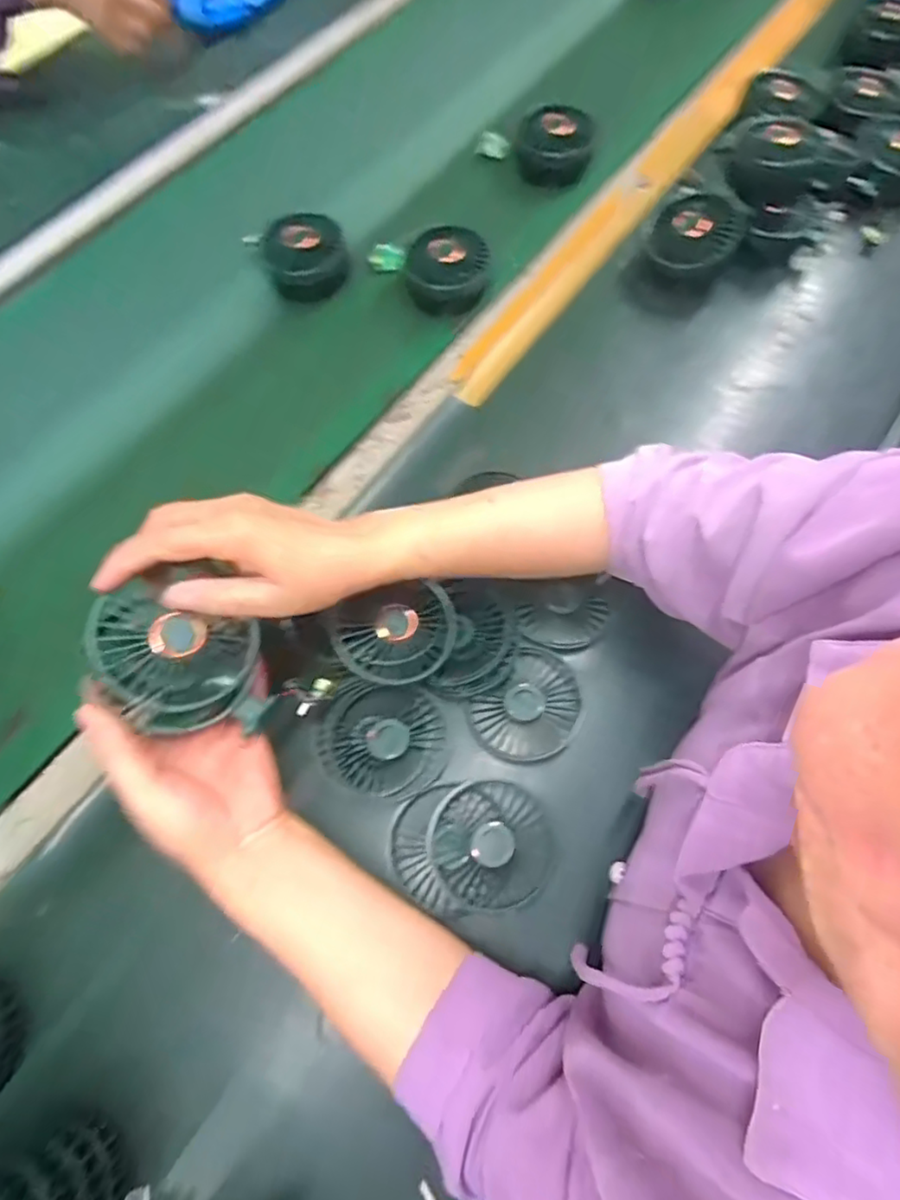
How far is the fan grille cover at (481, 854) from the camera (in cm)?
44.4
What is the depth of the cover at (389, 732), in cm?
47.0
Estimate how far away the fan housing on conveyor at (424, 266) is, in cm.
62.5
